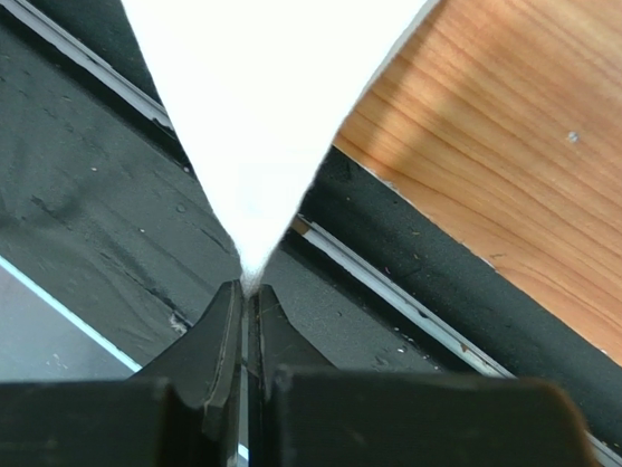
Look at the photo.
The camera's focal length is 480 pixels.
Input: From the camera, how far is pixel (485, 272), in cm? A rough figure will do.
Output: 16 centimeters
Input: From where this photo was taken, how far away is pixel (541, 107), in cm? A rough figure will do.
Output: 11 centimeters
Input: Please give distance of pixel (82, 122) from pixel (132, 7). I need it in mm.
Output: 58 millimeters
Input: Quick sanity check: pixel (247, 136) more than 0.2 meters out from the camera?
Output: no
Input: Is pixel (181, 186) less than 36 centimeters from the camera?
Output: yes
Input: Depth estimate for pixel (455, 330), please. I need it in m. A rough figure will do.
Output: 0.17 meters
